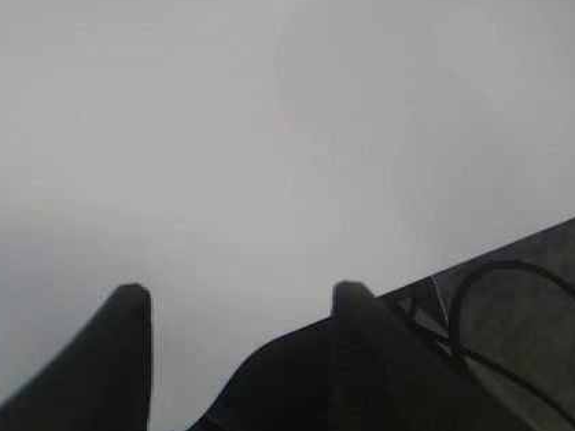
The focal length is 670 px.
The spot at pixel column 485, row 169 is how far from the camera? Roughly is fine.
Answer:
roughly 37 centimetres
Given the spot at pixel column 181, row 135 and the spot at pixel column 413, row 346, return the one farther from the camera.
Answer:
the spot at pixel column 181, row 135
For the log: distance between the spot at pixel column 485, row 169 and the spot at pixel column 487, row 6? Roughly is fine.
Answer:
roughly 9 centimetres
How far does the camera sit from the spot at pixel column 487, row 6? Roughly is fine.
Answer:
roughly 37 centimetres
